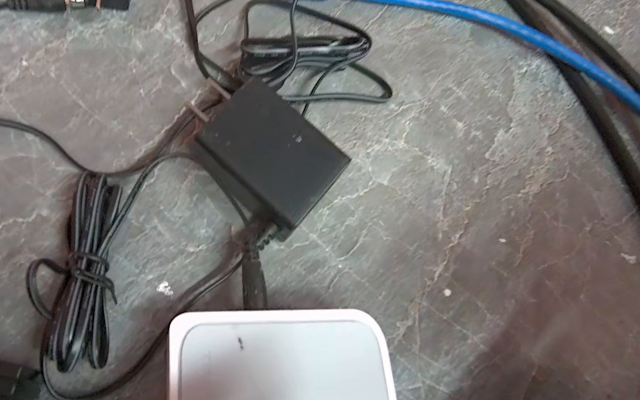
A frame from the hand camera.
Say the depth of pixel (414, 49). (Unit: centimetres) It's about 25.0 cm away.
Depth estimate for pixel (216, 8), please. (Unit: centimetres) Roughly 21.8 cm from the viewpoint.
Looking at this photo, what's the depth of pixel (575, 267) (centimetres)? About 22.5 cm from the camera.
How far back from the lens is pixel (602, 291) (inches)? It's 8.8 in away.
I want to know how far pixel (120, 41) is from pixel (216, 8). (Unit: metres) They're about 0.052 m apart.
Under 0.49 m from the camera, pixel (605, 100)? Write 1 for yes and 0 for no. 1
